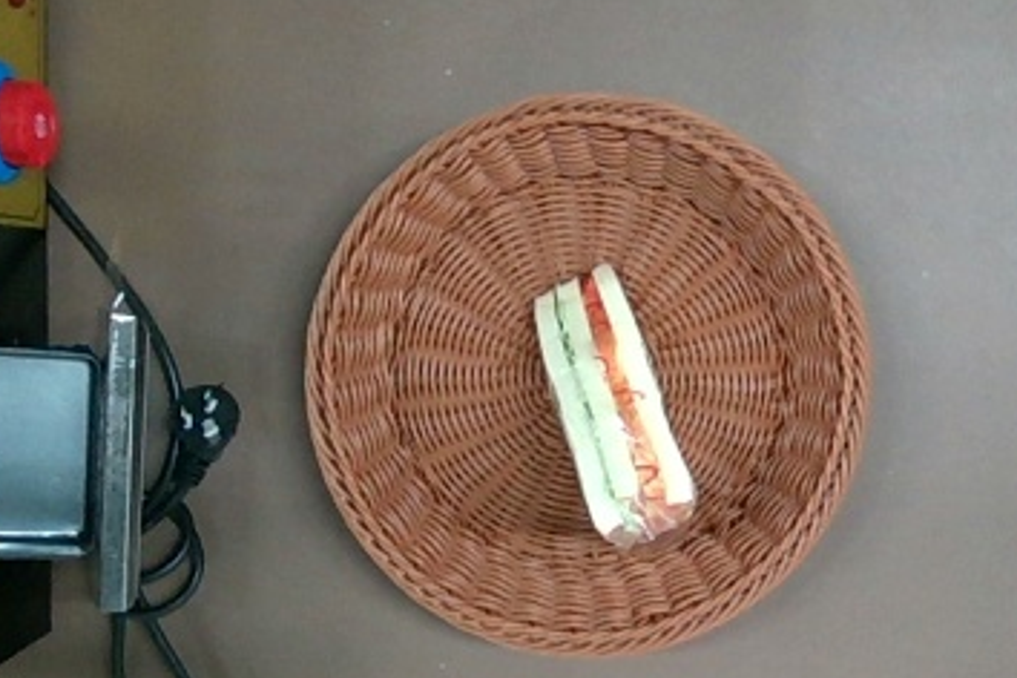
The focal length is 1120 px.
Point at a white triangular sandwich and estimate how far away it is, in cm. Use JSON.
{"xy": [616, 409], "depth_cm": 54.2}
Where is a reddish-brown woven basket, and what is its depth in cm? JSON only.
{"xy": [415, 374], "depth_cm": 61.8}
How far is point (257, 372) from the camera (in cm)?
62.6
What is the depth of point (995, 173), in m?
0.619
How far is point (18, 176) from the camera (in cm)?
56.1
